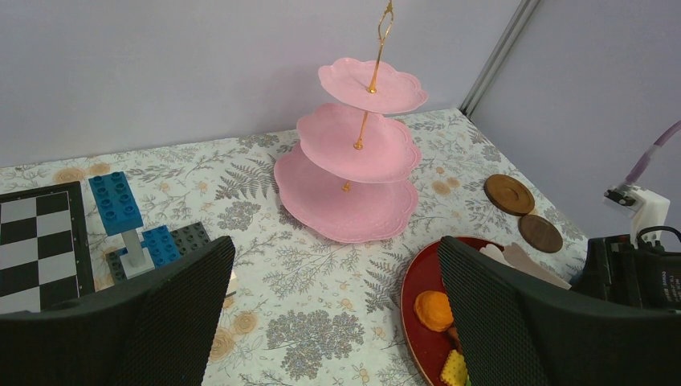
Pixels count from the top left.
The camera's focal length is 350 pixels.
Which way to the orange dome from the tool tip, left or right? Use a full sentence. To line up with the orange dome, the gripper must shift right.
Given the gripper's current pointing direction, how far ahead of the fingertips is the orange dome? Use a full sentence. In the pointing direction, the distance still to close between the jaws and the orange dome is 11.7 cm.
